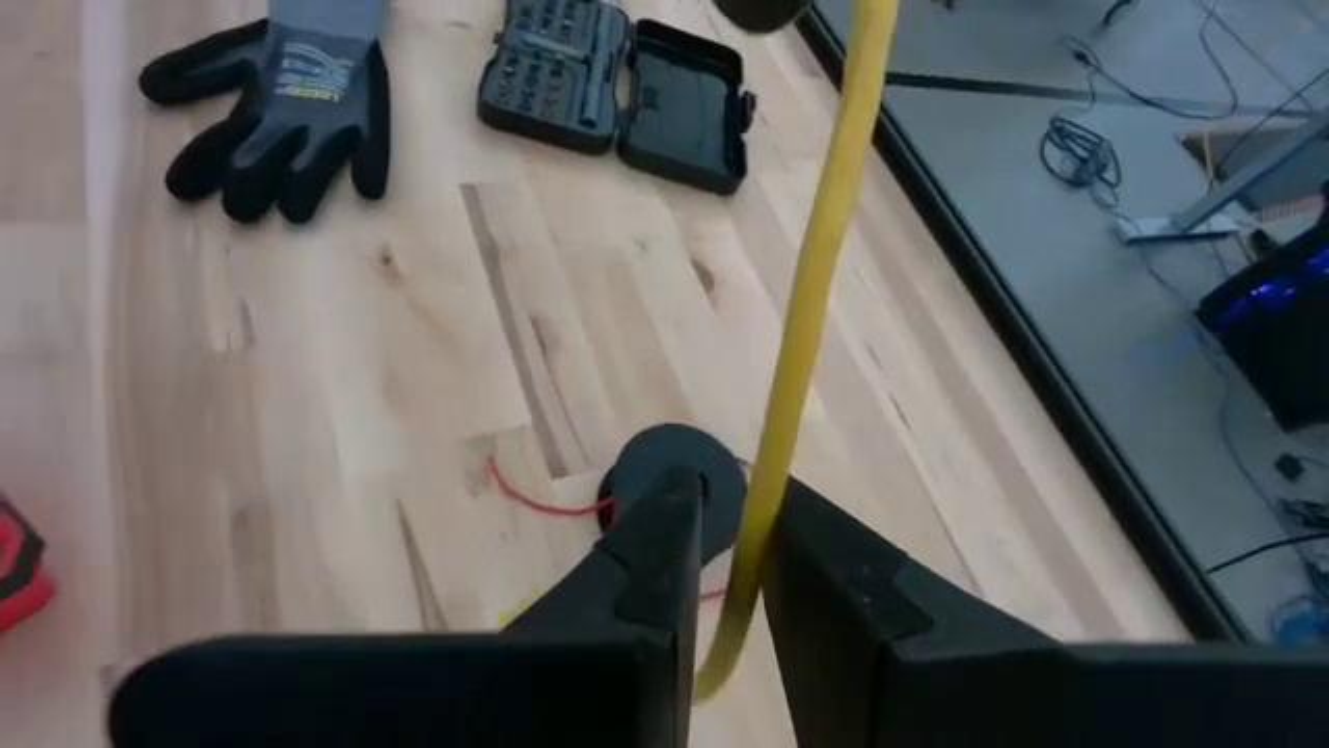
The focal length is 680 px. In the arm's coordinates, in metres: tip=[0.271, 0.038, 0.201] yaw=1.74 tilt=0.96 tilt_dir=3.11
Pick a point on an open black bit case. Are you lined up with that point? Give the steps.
Open black bit case: at (613, 84)
Spot straight below the gripper: (553, 690)
Gap right in the picture ≈ 0.003 m
Gap up in the picture ≈ 0.388 m
Picture right, in the arm's axes = (cos(yaw), sin(yaw)) = (cos(1.74), sin(1.74)) = (-0.168, 0.986)
Picture up, in the arm's axes = (-sin(yaw), cos(yaw)) = (-0.986, -0.168)
Move = gap right × picture right + gap up × picture up = 0.003 × (-0.168, 0.986) + 0.388 × (-0.986, -0.168) = (-0.383, -0.062) m
Goal = tip + move = (0.271, 0.038) + (-0.383, -0.062) = (-0.112, -0.024) m
Length of the move = √((-0.383)² + (-0.062)²) = 0.388 m
Lined up (within 0.02 m)? 0.388 ≥ 0.02, so no
